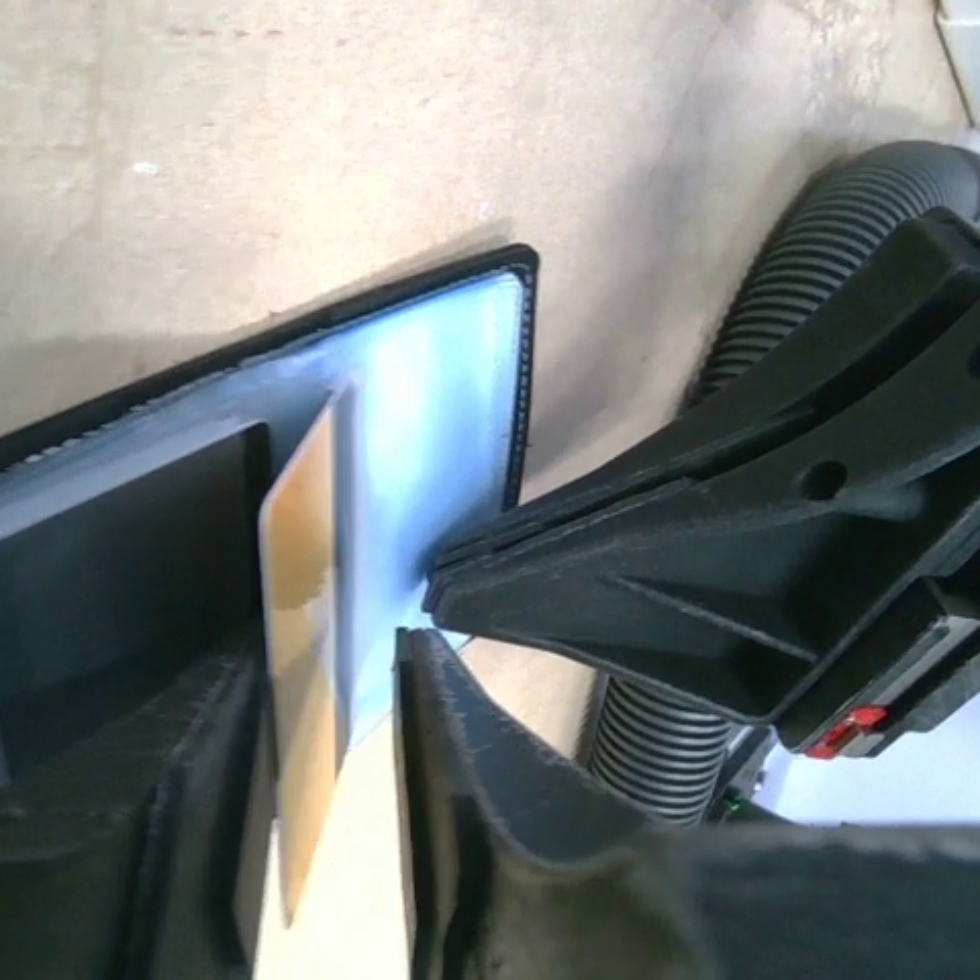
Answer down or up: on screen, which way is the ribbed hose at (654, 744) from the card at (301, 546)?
down
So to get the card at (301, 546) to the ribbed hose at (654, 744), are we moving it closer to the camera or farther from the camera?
farther
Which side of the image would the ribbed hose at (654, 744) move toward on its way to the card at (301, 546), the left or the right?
left
